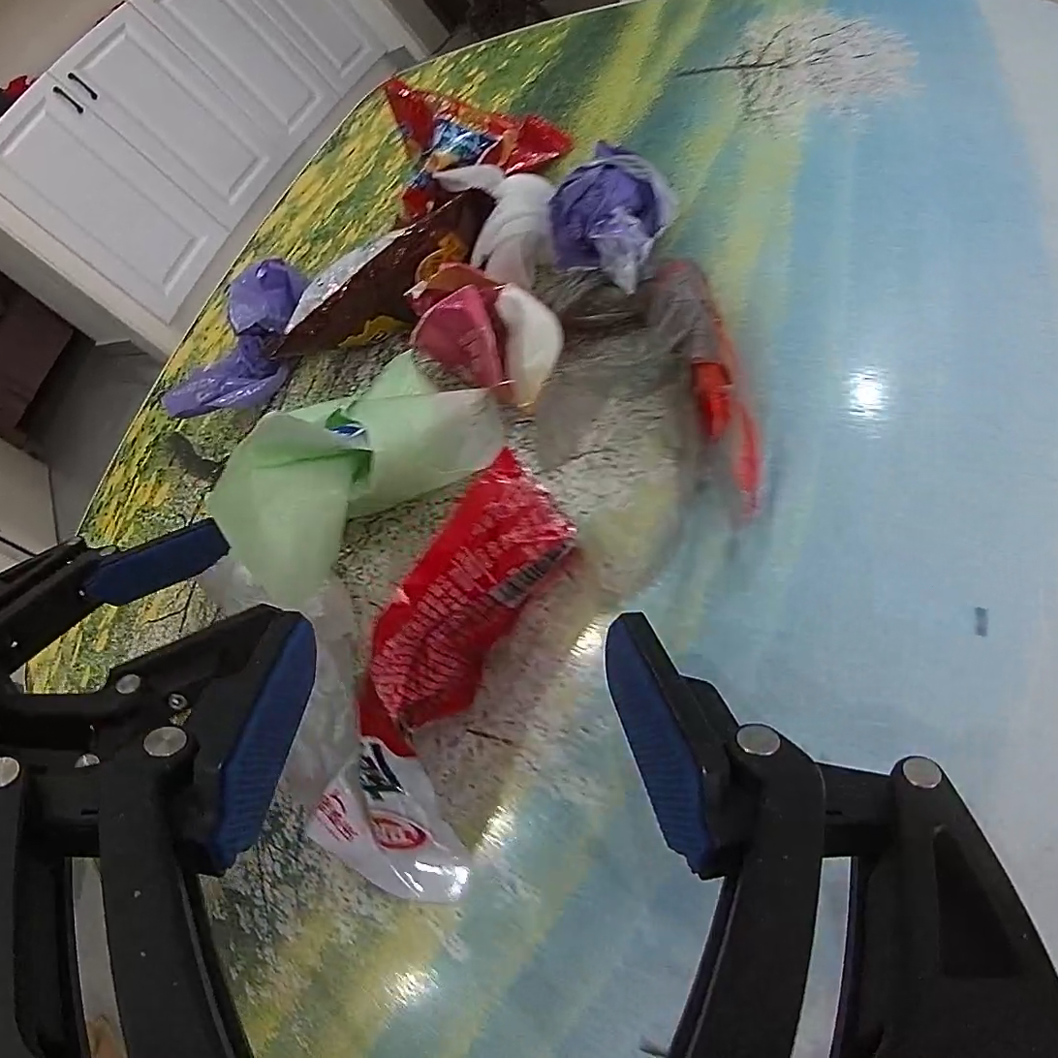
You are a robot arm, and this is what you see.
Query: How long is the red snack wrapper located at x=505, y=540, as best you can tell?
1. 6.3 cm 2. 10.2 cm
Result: 1. 6.3 cm
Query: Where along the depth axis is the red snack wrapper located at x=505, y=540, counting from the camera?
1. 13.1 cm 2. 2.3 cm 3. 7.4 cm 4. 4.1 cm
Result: 1. 13.1 cm
